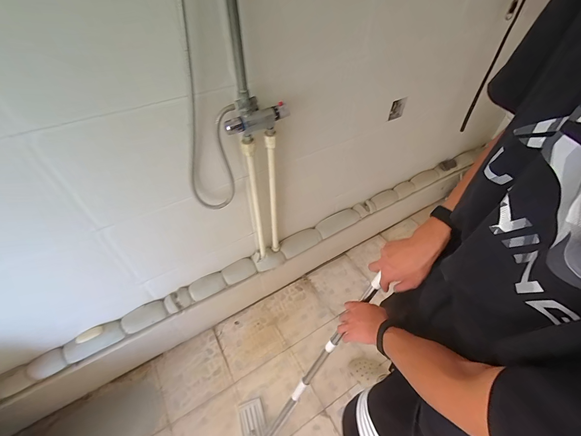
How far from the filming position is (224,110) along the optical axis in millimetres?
680

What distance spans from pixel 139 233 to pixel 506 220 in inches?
35.82

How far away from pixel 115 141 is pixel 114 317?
0.715 metres

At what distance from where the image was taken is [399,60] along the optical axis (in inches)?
37.97

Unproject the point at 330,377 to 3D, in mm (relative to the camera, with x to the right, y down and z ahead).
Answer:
(185, 743, 1260)

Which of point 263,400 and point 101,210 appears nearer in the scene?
point 101,210

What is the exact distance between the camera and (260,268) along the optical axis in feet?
3.995

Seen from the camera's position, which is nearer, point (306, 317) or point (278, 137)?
point (278, 137)

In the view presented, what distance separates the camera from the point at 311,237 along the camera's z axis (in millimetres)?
1327

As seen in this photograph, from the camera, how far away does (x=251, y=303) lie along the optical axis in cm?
153.0

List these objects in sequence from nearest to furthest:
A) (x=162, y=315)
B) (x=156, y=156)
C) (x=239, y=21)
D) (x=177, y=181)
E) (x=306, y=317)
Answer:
(x=239, y=21) < (x=156, y=156) < (x=177, y=181) < (x=162, y=315) < (x=306, y=317)

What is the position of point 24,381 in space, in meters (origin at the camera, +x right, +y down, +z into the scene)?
(-0.915, 0.561, 0.928)

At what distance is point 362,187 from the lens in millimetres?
1409

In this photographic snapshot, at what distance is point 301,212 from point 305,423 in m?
0.901

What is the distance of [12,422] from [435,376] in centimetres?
166.1

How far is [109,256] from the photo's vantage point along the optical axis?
0.854m

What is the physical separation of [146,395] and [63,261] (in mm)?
802

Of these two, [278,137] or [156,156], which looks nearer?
[156,156]

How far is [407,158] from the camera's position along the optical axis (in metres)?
1.418

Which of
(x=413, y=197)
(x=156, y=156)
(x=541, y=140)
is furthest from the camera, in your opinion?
(x=413, y=197)

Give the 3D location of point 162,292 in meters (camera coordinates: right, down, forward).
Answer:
(-0.509, 0.295, 1.073)

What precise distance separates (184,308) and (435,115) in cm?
141.3

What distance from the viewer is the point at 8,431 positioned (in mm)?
1111
